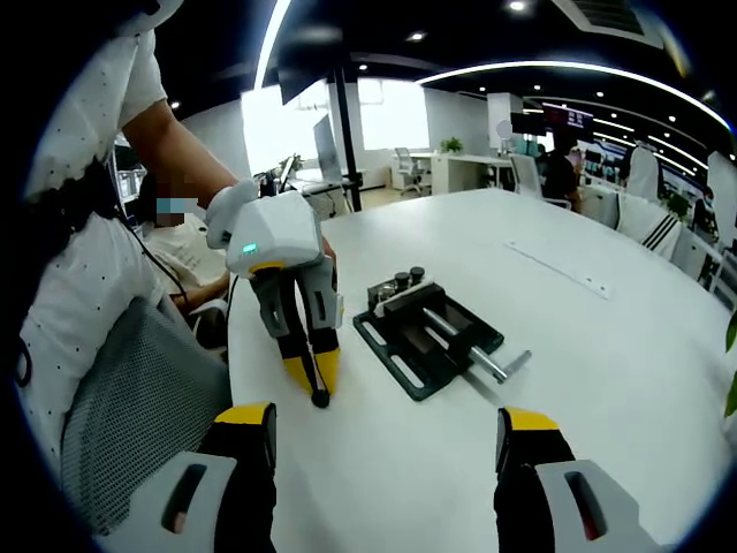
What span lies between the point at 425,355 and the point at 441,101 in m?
5.706

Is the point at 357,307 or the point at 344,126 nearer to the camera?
the point at 357,307

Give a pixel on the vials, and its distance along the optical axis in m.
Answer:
(403, 279), 0.299 m

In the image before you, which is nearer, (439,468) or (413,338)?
(439,468)

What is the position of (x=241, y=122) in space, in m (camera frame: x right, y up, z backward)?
(-2.327, 2.860, -2.913)

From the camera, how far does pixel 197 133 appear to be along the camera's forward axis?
2605mm

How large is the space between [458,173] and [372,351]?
12.265ft

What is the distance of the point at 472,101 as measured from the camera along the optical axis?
13.587 feet

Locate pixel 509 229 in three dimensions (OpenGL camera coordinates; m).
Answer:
(0.355, 0.169, -0.585)

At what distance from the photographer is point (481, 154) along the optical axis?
15.912 ft

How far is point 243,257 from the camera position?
15.2 centimetres

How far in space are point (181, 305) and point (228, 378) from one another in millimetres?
691

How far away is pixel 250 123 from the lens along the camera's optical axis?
3.017m

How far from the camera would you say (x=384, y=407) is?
8.90 inches

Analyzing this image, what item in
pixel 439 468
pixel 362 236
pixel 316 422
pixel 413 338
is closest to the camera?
pixel 439 468

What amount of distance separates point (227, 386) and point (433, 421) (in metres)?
0.266

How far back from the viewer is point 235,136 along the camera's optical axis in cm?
298.6

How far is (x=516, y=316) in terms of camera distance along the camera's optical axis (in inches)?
12.27
